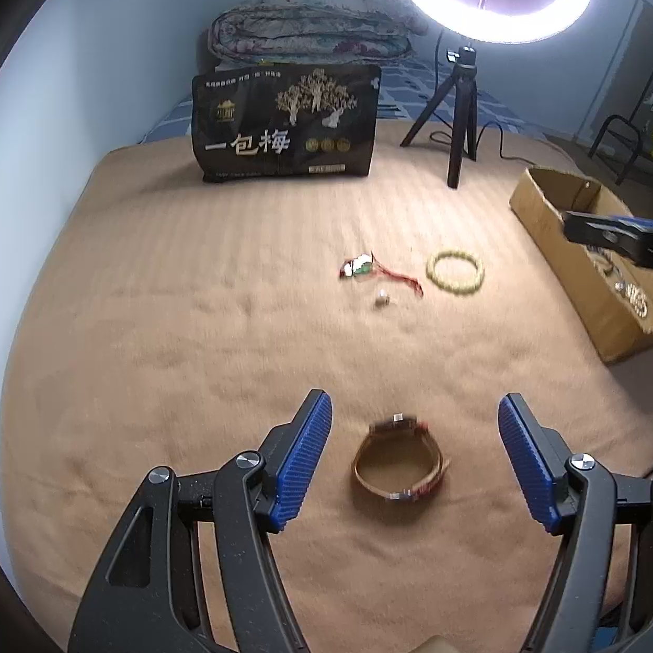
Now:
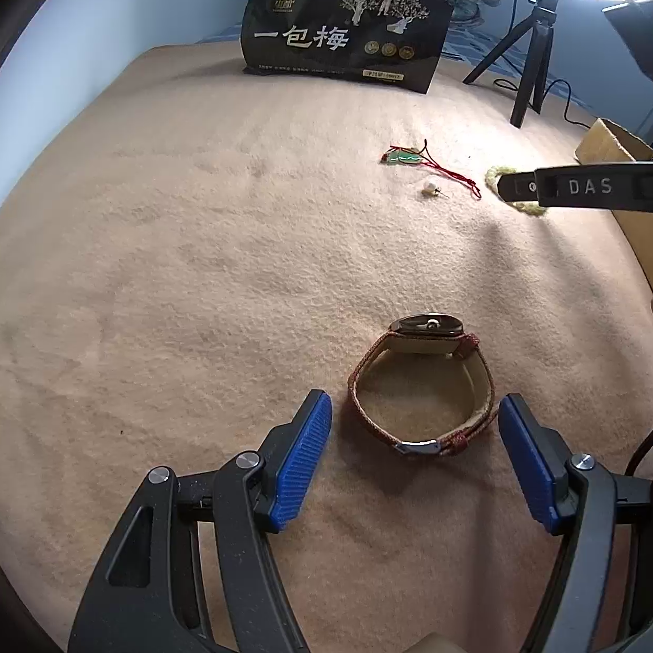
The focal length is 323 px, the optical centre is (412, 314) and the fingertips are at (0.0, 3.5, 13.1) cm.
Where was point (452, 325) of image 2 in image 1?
[409, 421]
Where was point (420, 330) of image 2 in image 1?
[389, 427]
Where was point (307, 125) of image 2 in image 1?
[273, 248]
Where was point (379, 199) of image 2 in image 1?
[345, 318]
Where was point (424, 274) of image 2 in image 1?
[387, 377]
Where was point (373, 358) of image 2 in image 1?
[363, 446]
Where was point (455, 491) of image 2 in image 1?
[429, 529]
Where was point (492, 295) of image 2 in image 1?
[438, 381]
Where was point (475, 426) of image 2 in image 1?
[433, 479]
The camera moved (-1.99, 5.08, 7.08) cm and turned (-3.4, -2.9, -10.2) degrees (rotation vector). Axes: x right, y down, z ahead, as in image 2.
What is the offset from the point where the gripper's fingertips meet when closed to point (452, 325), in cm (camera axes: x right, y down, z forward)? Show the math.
Same point in image 1: (409, 421)
Lens distortion: too large to triangulate
Depth by eye ~ 13.4 cm
Right of the camera = (x - centre x) * depth / focal length = (452 - 412) * 13.4 / 323 = 1.7 cm
Down from the camera = (y - centre y) * depth / focal length = (325 - 314) * 13.4 / 323 = 0.5 cm
Offset = (right, down, depth) - fingertips = (1.7, 0.5, 13.4) - (0.0, 3.5, 13.1) = (1.7, -3.0, 0.3) cm
Would closing now pinch that exact spot? no
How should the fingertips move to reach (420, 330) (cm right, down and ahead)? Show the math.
Same point in image 1: (389, 427)
Lens distortion: too large to triangulate
Depth by eye ~ 13.0 cm
Right of the camera = (x - centre x) * depth / focal length = (420 - 412) * 13.0 / 323 = 0.3 cm
Down from the camera = (y - centre y) * depth / focal length = (330 - 314) * 13.0 / 323 = 0.6 cm
Offset = (right, down, depth) - fingertips = (0.3, 0.6, 13.0) - (0.0, 3.5, 13.1) = (0.3, -2.9, -0.1) cm
Would closing now pinch that exact spot? no
